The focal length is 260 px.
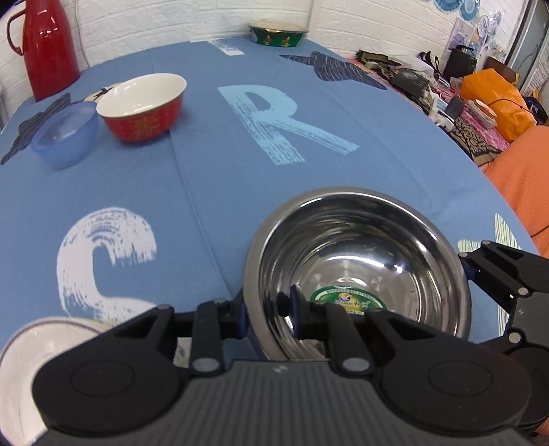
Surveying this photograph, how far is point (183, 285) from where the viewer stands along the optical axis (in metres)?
0.17

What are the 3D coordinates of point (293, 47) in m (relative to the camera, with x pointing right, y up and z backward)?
(0.026, 0.466, -0.541)

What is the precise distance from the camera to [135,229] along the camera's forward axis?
0.19 m

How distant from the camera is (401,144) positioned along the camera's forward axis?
320 millimetres

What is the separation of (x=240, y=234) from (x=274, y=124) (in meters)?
0.17

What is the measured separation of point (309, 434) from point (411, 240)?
159 mm

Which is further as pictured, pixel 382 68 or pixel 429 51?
pixel 429 51

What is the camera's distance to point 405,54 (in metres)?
0.85

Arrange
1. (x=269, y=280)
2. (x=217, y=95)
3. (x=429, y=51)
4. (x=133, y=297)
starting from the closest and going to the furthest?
(x=269, y=280) < (x=133, y=297) < (x=217, y=95) < (x=429, y=51)

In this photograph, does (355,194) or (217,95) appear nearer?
(355,194)

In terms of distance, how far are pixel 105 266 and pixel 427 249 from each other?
246mm

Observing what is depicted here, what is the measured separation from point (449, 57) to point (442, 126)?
86.2 centimetres

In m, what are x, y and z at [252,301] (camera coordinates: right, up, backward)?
(-0.015, -0.034, -0.117)

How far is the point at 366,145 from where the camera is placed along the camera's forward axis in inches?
11.90

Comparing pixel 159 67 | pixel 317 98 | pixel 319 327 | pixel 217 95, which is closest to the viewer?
pixel 319 327

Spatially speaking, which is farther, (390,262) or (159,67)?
(159,67)

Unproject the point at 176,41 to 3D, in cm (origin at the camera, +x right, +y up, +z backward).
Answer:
(-28.9, 50.5, -51.1)

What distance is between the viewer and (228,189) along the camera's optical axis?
0.23 meters

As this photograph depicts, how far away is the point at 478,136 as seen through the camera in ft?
2.08

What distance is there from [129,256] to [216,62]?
1.400 ft

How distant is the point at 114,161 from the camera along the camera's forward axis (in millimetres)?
233

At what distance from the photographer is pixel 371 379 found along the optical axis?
0.06m

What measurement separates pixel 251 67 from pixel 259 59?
2.47 inches
